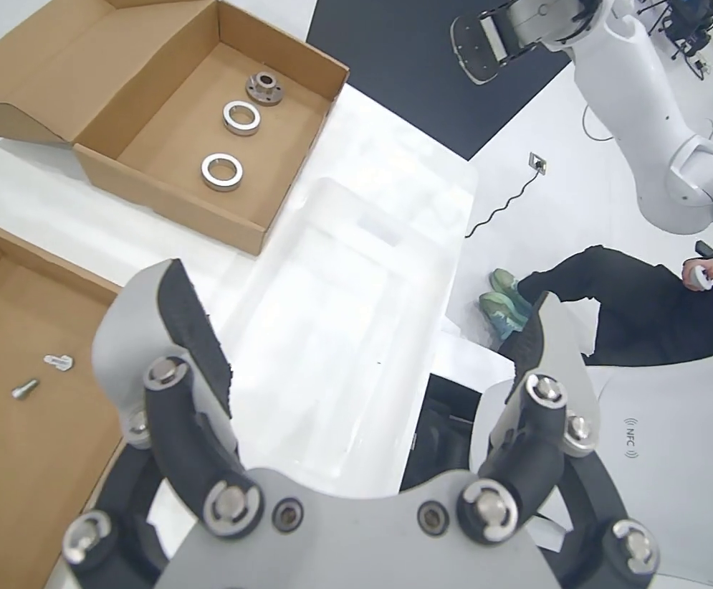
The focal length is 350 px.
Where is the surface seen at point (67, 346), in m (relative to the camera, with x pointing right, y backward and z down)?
(-0.288, -0.334, 0.053)

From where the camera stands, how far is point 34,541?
28.1cm

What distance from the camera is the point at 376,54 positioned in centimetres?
108.8

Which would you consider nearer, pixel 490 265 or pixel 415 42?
pixel 415 42

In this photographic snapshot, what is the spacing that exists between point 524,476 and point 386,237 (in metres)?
0.461

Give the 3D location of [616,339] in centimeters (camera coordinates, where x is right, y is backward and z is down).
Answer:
(85.9, -110.3, 15.1)

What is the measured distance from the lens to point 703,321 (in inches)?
34.70

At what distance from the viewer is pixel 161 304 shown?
94 mm

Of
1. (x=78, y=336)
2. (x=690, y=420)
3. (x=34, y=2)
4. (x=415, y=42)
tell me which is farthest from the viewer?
(x=34, y=2)

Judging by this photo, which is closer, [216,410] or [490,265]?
[216,410]

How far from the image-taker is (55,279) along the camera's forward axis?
34.0 centimetres

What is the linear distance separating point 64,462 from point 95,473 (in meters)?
0.030

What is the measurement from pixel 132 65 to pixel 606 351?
55.59 inches

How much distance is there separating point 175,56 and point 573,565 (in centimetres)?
58.9

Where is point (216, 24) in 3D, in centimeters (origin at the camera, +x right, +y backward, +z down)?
(-21.1, -48.0, -40.6)

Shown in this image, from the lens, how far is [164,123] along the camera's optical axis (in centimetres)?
43.8

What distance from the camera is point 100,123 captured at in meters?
0.356

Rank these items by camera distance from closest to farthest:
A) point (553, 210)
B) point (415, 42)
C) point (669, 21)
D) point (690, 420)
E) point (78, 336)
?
point (690, 420)
point (78, 336)
point (415, 42)
point (553, 210)
point (669, 21)

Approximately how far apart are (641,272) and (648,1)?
16.682ft

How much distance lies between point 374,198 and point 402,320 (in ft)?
0.641

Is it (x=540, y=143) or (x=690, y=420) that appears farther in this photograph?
(x=540, y=143)

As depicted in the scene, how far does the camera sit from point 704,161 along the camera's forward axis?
42.4 centimetres

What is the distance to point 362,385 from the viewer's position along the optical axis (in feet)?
1.423
